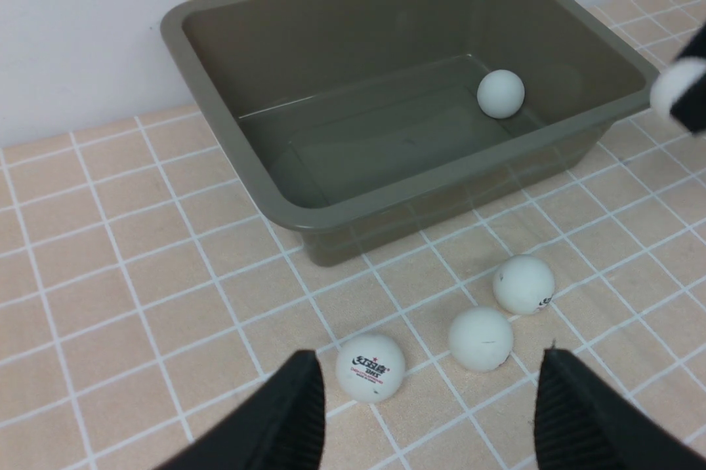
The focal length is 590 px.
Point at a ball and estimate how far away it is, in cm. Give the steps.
Location: (369, 361)
Edge pixels: (336, 368), (405, 368)
Apparent size = 405 - 336 = 69 px
True size ≈ 3.8 cm
Depth = focal length * true size / apparent size = 590 * 3.8 / 69 = 32.5 cm
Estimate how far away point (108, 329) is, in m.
0.35
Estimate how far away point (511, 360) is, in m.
0.37
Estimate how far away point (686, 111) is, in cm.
31.7
